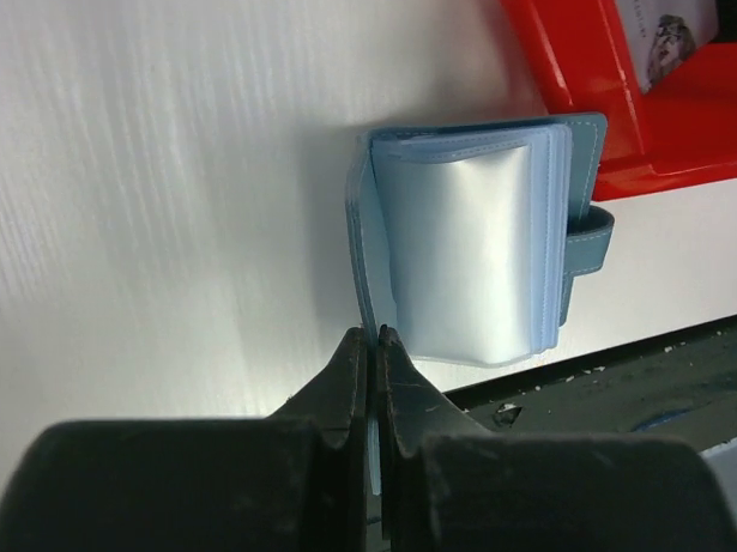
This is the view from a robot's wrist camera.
Seen from the camera, the surface at (730, 230) lies at a depth of 0.268 m.
Between the surface at (729, 80) and the surface at (441, 520), the lens is nearest to the surface at (441, 520).
The real-world distance between the floppy card holder at (473, 243) and the surface at (16, 319) is approximately 0.160 m.
